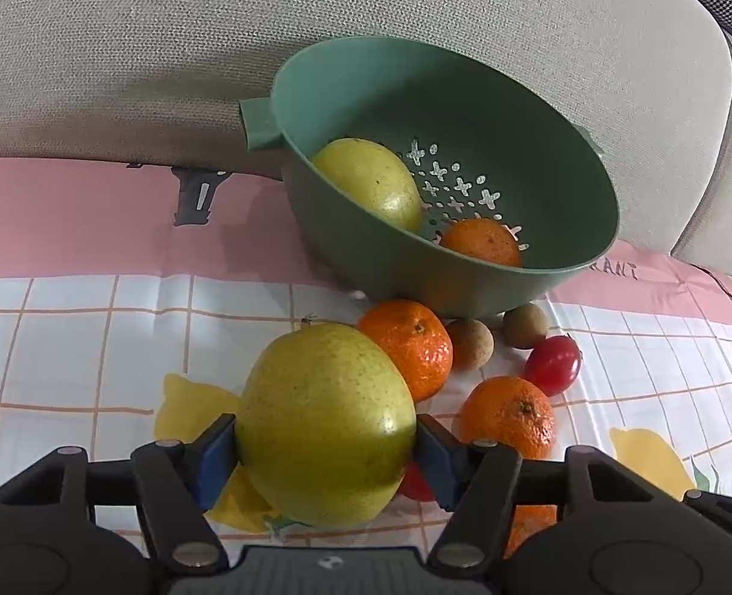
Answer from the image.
Input: Depth reading at the spot at pixel 362,217? Report lengths in cm. Reply in plain English.
Output: Around 16.6 centimeters.
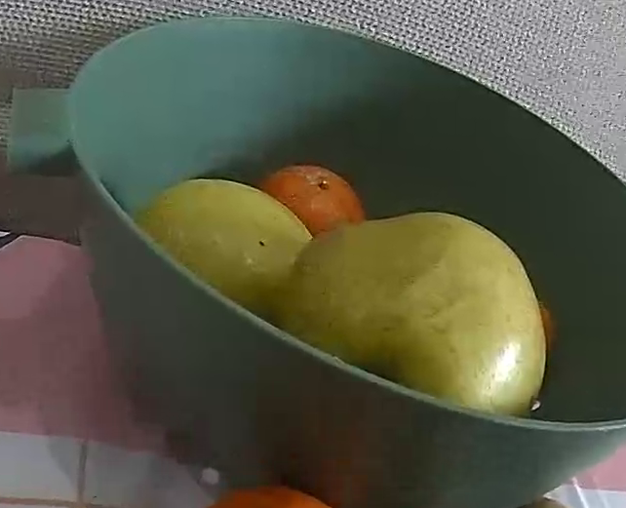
Input: Depth reading at the spot at pixel 318,11? Report lengths in cm. Reply in plain English.
Output: Around 27.6 centimeters.
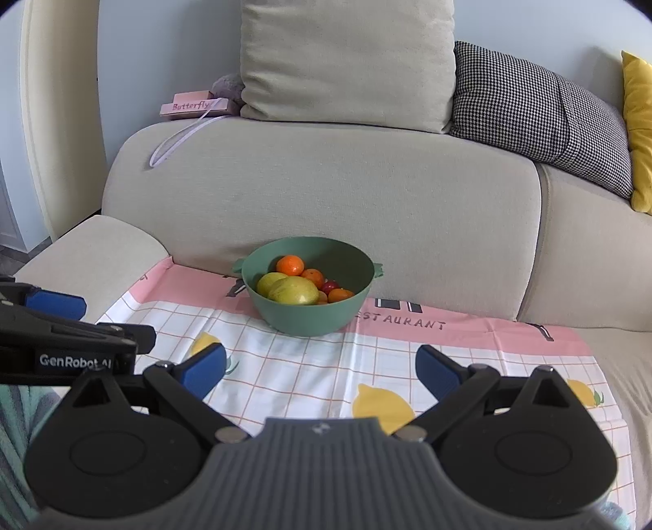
Input: Depth reading at the spot at pixel 97,252? Report lengths in cm. Reply in plain English.
Output: Around 48.7 centimeters.
